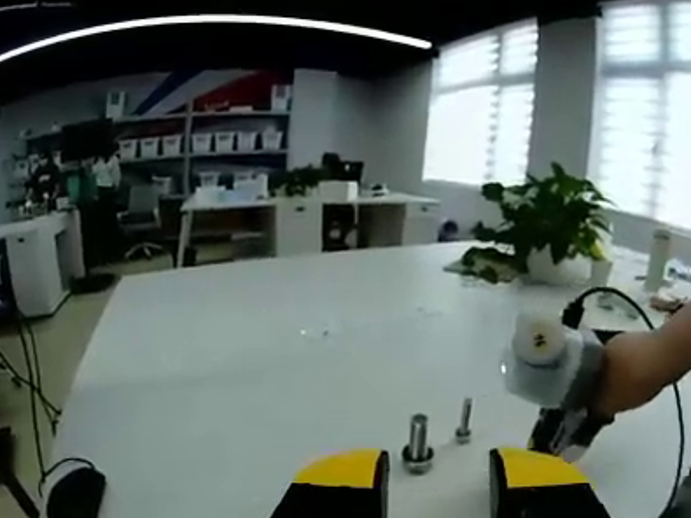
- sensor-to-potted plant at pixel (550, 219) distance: 94.0 centimetres
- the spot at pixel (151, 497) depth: 29.6 centimetres
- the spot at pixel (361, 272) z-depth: 110.2 centimetres
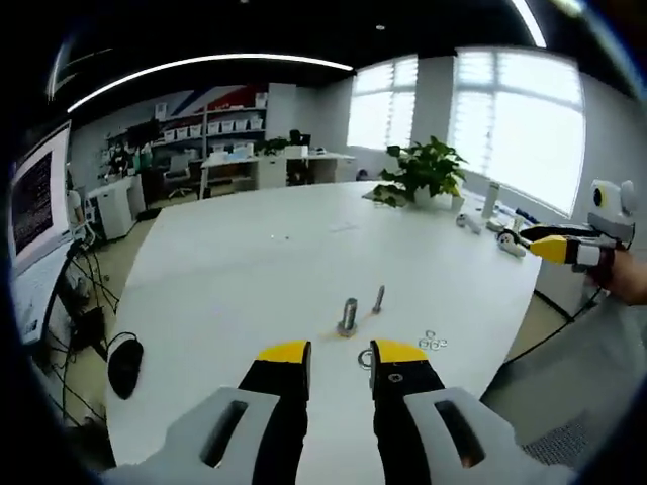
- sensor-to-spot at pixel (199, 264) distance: 45.7 centimetres
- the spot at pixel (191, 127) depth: 373.4 centimetres
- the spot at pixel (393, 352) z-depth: 8.6 centimetres
